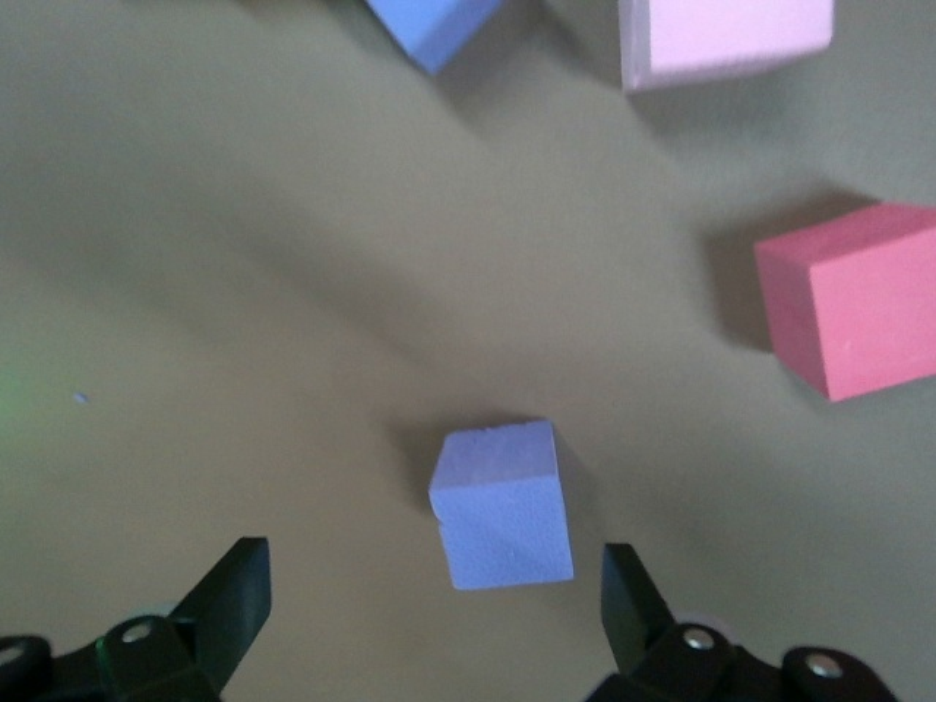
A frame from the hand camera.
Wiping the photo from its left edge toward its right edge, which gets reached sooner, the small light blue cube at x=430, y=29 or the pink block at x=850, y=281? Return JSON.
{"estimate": "the small light blue cube"}
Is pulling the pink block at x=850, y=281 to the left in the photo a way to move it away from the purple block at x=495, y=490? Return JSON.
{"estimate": "no"}
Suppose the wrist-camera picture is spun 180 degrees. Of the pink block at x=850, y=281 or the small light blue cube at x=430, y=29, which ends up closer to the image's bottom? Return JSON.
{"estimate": "the small light blue cube"}
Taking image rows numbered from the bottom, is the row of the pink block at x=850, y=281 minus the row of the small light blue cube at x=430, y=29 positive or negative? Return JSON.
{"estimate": "negative"}
